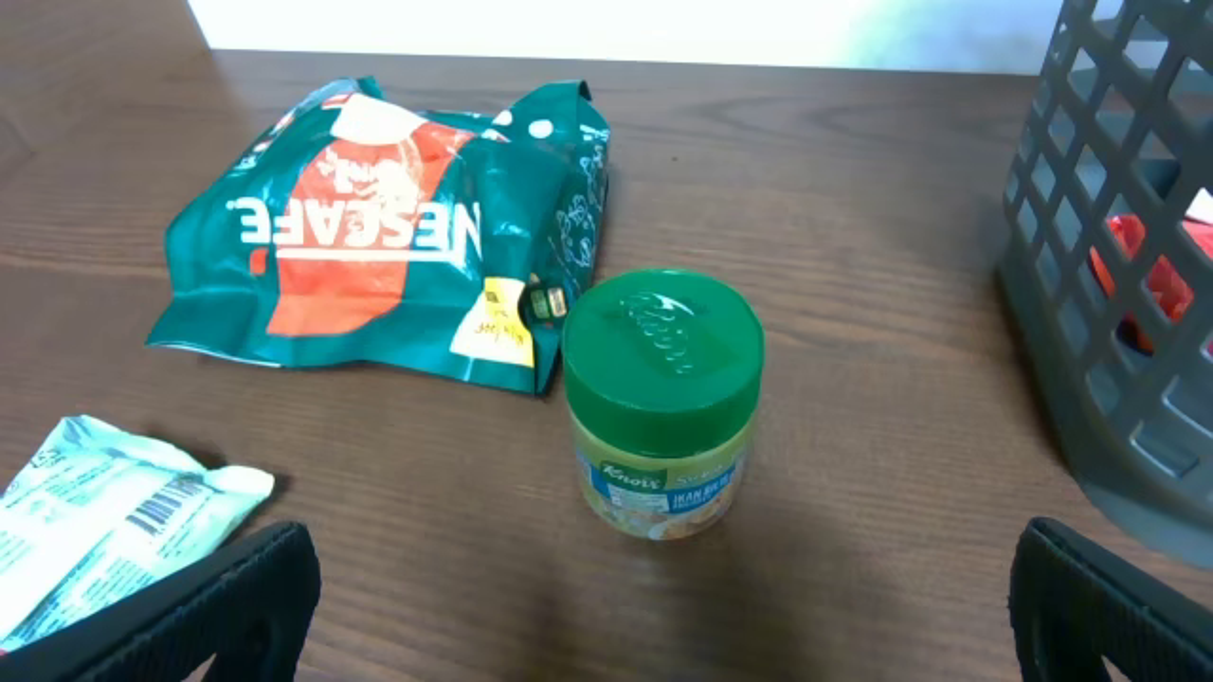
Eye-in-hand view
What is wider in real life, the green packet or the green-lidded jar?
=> The green packet
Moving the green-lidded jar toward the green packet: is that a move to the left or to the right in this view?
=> Left
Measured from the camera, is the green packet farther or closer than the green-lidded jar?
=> Farther
